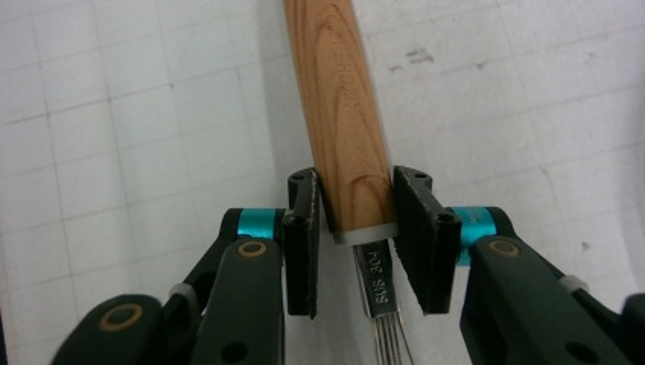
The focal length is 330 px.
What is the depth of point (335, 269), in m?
0.107
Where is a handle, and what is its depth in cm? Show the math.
Location: (346, 114)
Edges: (307, 125), (377, 110)
Apparent size = sqrt((377 - 307)**2 + (125 - 110)**2) = 72 px
Real size ~ 1.9 cm
Distance = focal length * real size / apparent size = 330 * 1.9 / 72 = 8.7 cm
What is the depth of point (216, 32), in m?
0.117
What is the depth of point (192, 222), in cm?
11.1
